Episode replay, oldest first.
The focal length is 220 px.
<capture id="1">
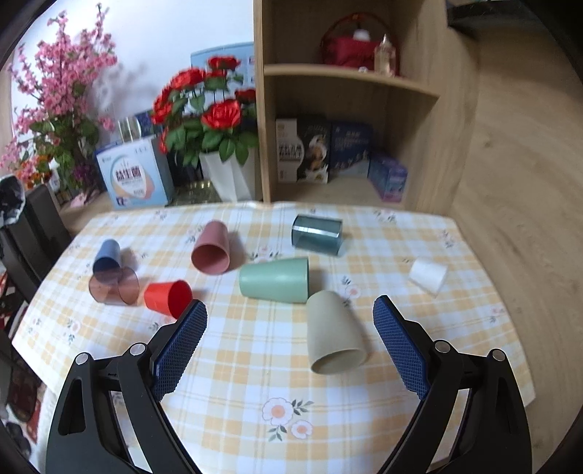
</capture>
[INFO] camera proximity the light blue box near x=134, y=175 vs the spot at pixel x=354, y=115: the light blue box near x=134, y=175
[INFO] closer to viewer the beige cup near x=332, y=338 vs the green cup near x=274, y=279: the beige cup
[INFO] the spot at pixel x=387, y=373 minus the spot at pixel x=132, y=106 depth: -43 centimetres
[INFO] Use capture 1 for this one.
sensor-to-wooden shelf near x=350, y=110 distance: 71 centimetres
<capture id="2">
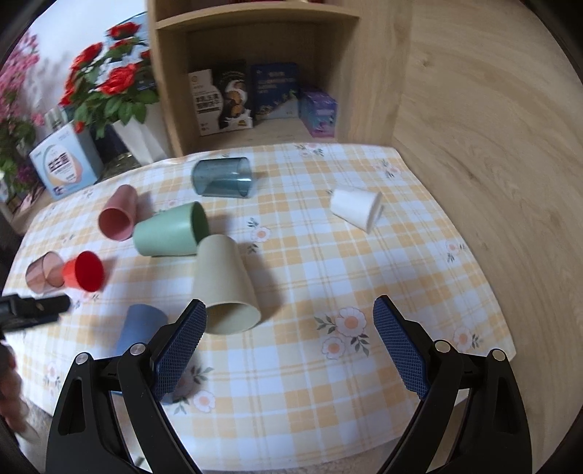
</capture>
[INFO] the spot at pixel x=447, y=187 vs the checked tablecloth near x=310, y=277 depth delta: 7 centimetres
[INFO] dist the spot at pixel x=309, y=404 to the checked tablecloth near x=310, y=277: 16 centimetres
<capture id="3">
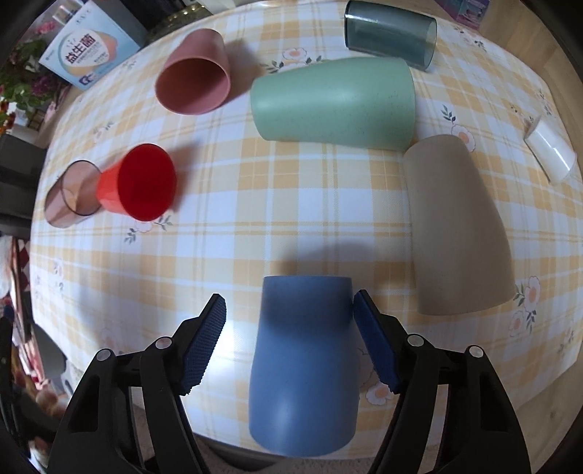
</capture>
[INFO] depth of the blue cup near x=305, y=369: 9 centimetres
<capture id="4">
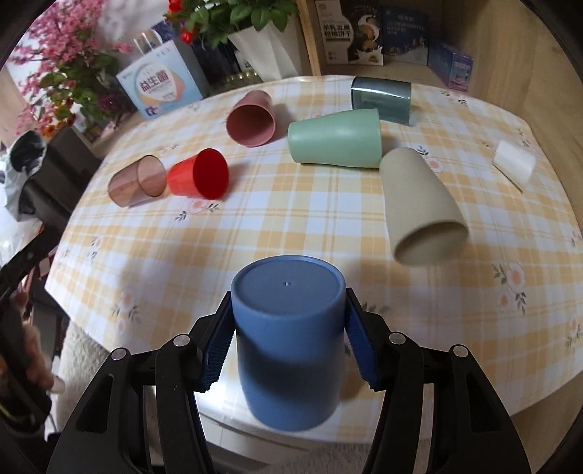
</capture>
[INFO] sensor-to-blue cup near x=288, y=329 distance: 8 centimetres
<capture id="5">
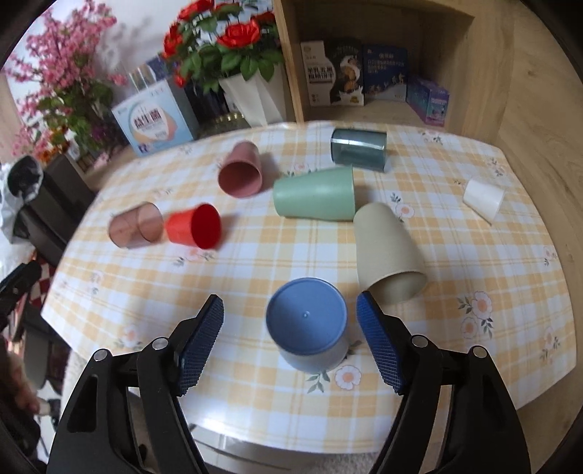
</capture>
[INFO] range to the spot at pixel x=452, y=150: 38 centimetres
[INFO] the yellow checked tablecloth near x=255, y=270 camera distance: 29 centimetres
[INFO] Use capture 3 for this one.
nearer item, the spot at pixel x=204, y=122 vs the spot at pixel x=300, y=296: the spot at pixel x=300, y=296
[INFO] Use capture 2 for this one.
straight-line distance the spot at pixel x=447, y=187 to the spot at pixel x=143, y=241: 54 centimetres
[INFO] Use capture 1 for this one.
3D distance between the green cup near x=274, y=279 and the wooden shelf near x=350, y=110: 70 centimetres
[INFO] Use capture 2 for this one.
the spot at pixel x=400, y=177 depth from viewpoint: 44 centimetres
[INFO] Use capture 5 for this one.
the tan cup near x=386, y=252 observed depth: 20 centimetres
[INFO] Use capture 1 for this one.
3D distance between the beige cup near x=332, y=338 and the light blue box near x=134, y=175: 76 centimetres
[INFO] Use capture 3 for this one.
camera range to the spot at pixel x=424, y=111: 16 centimetres
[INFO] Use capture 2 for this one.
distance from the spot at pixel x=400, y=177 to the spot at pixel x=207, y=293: 45 centimetres
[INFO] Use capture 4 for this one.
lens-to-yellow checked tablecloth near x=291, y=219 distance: 24 centimetres
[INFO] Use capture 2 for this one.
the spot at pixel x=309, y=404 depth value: 19 centimetres
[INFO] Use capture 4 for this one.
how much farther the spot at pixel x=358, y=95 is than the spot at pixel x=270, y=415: 18 centimetres
